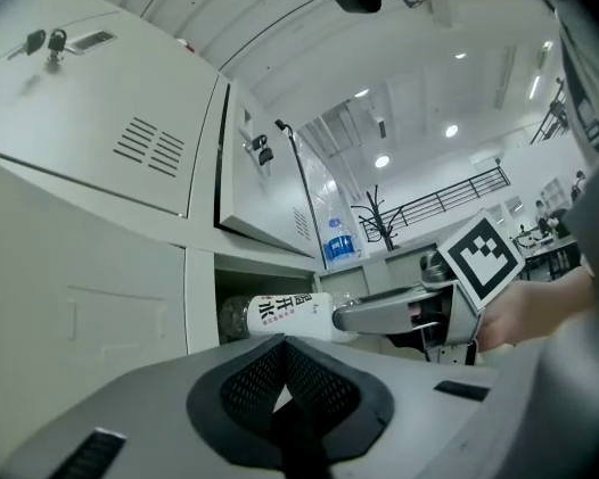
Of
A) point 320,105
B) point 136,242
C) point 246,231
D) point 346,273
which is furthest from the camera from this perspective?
point 320,105

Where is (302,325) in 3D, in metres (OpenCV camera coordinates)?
(0.004, 0.100, 0.185)

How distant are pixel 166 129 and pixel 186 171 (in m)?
0.062

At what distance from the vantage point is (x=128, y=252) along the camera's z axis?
8.2 centimetres

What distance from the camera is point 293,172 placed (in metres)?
0.442

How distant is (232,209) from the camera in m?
0.168

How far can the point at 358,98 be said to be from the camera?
3.215 m

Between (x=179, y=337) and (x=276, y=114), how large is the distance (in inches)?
60.38

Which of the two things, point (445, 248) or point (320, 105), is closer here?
point (445, 248)

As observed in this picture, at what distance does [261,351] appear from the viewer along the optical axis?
2.99 inches

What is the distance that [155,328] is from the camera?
0.279 feet

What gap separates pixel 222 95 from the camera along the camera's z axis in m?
0.282

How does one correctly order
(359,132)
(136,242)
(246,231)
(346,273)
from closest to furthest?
1. (136,242)
2. (246,231)
3. (346,273)
4. (359,132)

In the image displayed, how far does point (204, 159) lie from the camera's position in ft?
0.620

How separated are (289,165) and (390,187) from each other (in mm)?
6279

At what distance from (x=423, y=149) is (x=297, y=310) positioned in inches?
246.40

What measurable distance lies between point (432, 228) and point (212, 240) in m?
6.334

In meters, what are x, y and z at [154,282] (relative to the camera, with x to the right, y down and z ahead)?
(-0.103, 0.030, 0.096)

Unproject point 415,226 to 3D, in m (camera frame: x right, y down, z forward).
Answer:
(3.786, -0.439, 5.121)

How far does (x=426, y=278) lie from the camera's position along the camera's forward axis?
0.527ft

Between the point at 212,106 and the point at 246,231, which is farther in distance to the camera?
the point at 212,106

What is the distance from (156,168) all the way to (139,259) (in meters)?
0.097

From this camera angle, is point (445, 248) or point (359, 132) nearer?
point (445, 248)
